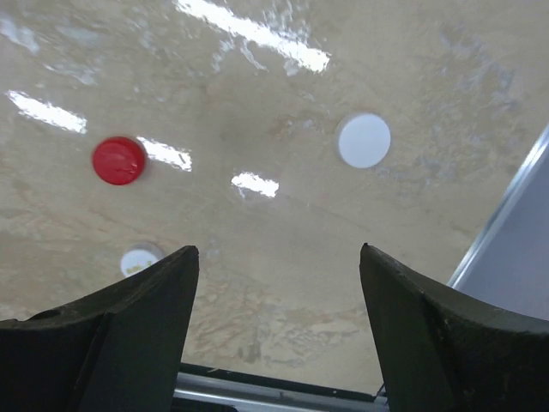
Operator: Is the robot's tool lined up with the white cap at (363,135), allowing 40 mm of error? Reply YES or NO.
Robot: NO
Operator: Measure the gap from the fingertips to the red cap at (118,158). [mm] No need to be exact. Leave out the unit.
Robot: 138
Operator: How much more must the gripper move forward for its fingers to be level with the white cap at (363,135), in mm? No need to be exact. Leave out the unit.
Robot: 110
